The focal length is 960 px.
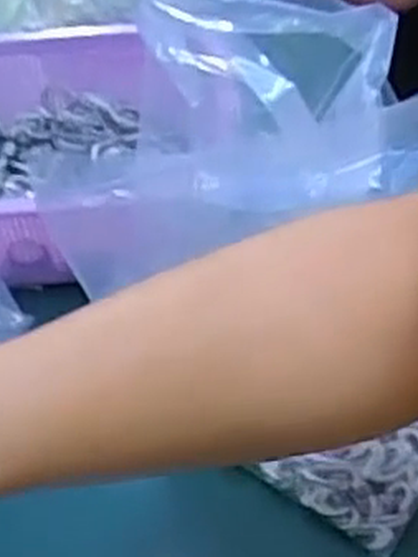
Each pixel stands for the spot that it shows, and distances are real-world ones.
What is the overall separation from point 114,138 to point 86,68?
0.065 metres

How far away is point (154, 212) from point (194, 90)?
149mm

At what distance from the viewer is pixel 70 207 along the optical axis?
1.838 ft

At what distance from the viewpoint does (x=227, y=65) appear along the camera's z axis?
15.83 inches

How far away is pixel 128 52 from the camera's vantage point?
0.688 metres

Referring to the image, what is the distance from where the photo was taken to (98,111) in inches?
26.60

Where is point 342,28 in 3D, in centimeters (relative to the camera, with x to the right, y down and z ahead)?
(6.3, -11.7, 46.6)

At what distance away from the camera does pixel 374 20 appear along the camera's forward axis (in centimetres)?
45.1

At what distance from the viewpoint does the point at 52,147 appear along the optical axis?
2.189ft

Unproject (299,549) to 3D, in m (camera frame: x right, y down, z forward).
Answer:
(0.043, 0.127, 0.438)

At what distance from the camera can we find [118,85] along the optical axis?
688 millimetres

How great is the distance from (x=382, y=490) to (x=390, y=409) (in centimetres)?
13.7

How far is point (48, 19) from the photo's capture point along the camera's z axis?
33.98 inches

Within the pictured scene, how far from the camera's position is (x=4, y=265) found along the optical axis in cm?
57.6

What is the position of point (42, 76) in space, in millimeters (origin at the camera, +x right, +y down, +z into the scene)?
(-118, -142, 693)
